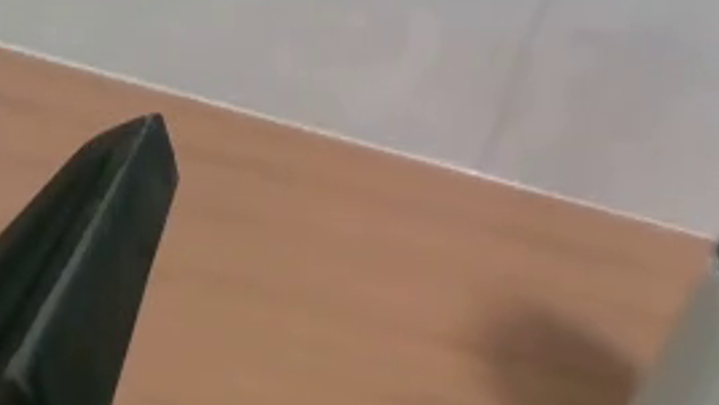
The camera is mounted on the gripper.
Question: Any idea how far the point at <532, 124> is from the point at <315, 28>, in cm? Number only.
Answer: 26.0

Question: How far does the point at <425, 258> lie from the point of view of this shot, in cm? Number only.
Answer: 76.5

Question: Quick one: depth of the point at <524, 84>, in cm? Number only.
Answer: 92.9

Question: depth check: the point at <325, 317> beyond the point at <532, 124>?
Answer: no

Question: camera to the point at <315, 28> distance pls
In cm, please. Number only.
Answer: 90.3

